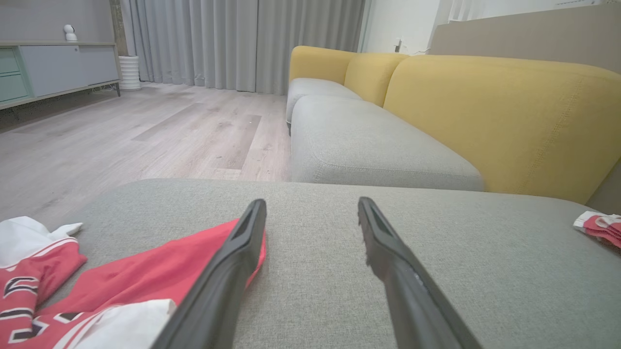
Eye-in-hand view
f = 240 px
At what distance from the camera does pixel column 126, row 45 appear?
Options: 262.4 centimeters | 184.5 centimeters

262.4 centimeters

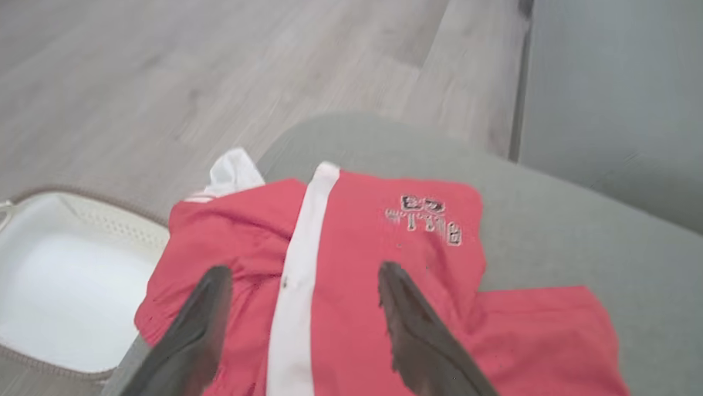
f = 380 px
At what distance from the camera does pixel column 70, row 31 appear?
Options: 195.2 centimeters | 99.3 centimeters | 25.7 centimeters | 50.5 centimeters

99.3 centimeters

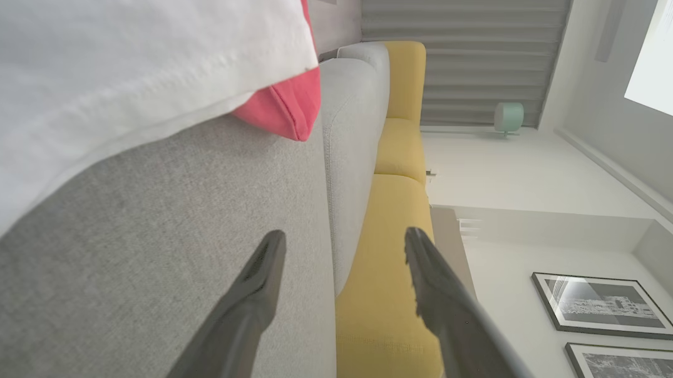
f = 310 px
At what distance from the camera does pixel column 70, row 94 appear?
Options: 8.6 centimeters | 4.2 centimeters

8.6 centimeters

